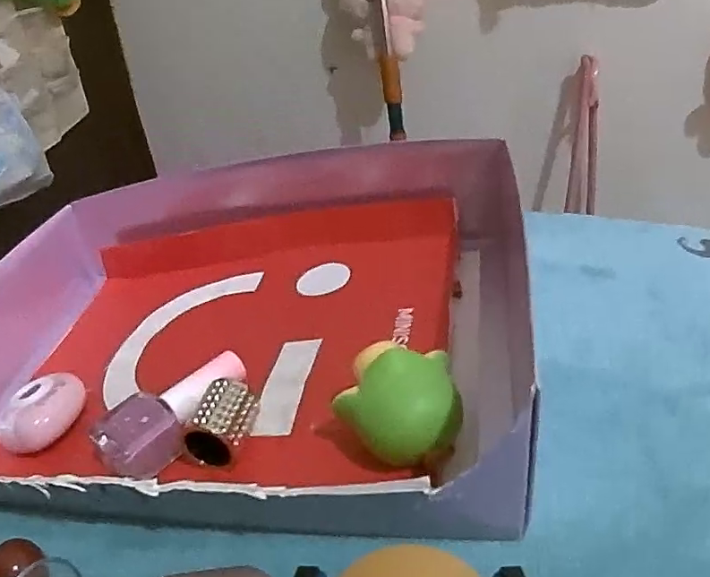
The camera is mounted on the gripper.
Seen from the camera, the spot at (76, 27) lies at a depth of 1.080 m.
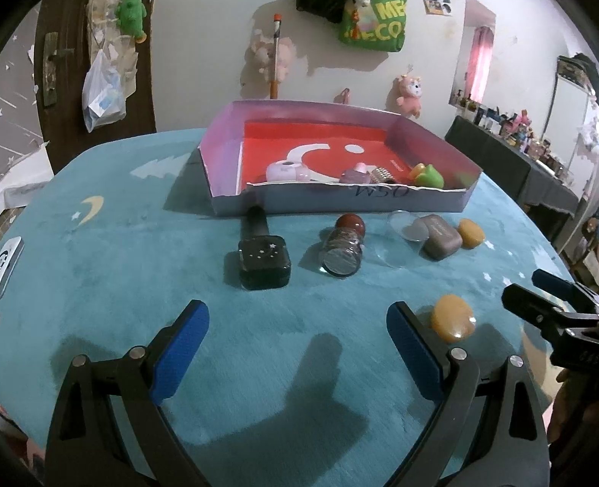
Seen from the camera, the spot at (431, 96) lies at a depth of 1.044 m.
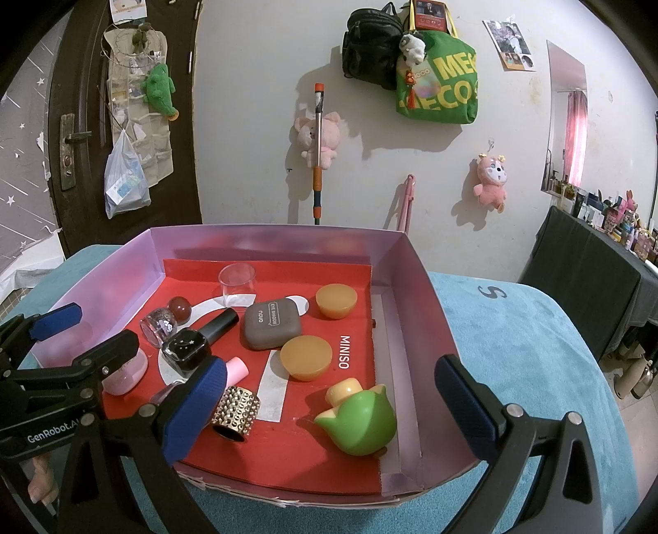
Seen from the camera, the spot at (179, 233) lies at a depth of 0.263 m.
